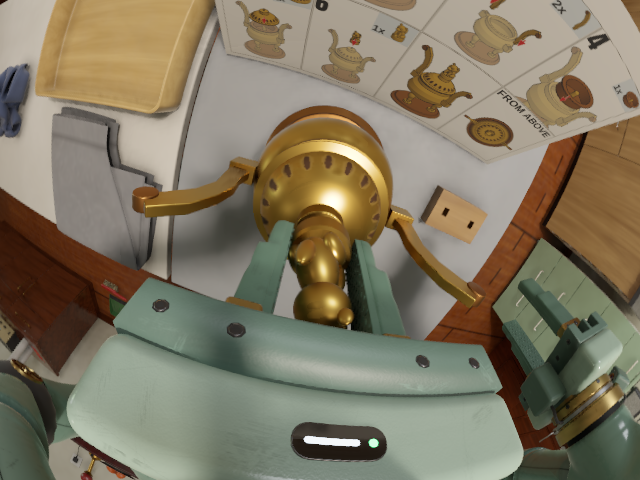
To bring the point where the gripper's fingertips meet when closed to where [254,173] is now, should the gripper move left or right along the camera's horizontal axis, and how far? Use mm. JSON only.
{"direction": "left", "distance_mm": 60}

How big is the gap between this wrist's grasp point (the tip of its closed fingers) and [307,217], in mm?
21

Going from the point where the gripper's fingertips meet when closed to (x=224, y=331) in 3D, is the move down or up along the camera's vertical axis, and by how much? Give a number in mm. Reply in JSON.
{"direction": "down", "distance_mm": 19}

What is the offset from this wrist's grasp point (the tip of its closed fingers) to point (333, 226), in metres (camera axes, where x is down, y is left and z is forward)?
(-0.010, -0.007, -0.015)

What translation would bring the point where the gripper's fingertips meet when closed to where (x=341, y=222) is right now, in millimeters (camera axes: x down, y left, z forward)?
(-14, -13, 9)

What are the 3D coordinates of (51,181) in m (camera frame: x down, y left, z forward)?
(-0.137, 0.630, 0.344)

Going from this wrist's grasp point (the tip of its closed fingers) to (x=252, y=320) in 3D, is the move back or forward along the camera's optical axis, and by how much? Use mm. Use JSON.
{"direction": "back", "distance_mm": 92}

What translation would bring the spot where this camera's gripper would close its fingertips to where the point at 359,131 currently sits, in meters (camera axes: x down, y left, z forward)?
(-0.100, -0.035, 0.060)

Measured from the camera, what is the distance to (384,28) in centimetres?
17.4

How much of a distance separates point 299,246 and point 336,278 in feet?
0.076

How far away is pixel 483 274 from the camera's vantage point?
1.386m

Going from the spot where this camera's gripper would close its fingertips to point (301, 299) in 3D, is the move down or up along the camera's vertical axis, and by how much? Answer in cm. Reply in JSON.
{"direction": "down", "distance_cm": 2.2}

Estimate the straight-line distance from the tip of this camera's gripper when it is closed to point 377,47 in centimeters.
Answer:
21.3

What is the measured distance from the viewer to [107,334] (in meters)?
1.572

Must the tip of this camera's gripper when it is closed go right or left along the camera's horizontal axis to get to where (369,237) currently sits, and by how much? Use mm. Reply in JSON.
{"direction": "right", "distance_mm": 38}

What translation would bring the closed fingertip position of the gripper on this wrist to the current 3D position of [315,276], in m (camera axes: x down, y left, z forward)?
(0.013, 0.002, -0.039)

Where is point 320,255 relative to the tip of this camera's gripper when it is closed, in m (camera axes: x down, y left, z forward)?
(0.004, 0.000, -0.033)

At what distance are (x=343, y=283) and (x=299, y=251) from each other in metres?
0.032

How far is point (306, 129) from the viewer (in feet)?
0.666

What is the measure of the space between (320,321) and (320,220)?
61mm
